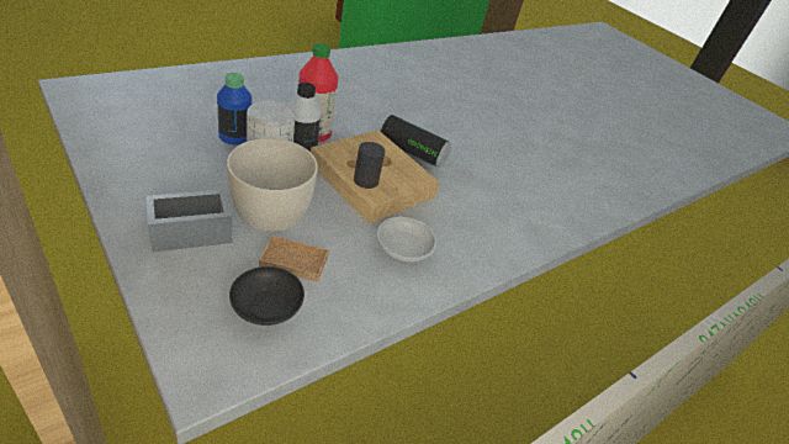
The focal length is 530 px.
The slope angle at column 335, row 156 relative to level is 0°.
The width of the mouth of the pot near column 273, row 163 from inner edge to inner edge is 124 mm.
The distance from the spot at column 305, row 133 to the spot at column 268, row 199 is 209 mm.
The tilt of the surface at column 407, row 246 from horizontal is 0°.
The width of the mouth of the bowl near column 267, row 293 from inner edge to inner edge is 90 mm.
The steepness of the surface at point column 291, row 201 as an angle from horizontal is 87°.
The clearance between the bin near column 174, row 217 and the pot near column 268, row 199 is 6 mm.
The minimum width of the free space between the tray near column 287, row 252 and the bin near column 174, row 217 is 52 mm.
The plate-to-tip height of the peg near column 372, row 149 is 63 mm.
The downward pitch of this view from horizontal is 41°.
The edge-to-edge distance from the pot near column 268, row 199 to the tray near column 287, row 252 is 19 mm.
